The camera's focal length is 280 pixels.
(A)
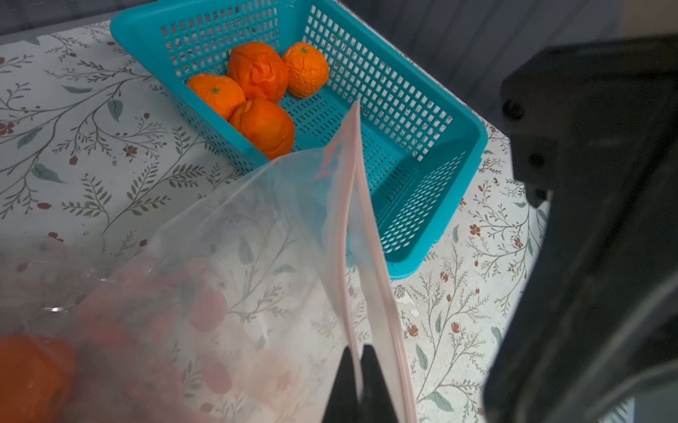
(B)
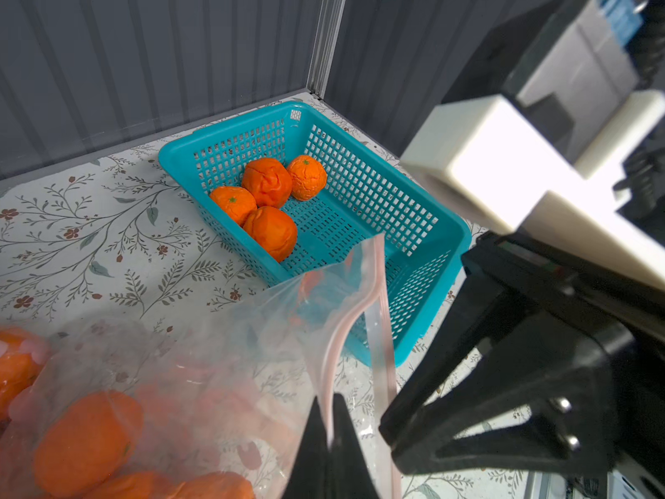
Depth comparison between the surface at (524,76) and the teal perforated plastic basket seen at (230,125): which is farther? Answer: teal perforated plastic basket seen at (230,125)
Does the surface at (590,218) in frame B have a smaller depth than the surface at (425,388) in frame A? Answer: yes
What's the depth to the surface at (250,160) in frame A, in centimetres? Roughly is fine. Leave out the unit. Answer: 24
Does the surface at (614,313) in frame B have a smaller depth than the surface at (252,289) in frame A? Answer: yes
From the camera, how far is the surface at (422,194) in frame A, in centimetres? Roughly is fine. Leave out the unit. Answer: 35
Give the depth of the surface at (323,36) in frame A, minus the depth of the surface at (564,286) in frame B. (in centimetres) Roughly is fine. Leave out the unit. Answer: 31
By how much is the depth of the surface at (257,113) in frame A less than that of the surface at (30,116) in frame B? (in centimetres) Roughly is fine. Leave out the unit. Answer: 7
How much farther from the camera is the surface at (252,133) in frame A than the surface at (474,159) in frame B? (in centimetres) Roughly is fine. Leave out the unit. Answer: 23
